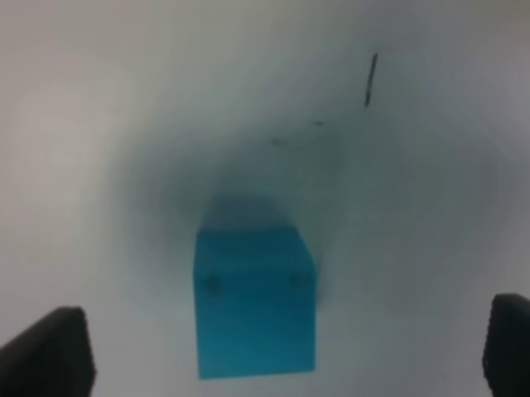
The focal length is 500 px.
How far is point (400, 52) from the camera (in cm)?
18.4
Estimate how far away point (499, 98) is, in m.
0.19
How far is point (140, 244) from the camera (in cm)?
18.7
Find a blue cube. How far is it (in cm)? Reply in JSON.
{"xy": [254, 276], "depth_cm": 15.7}
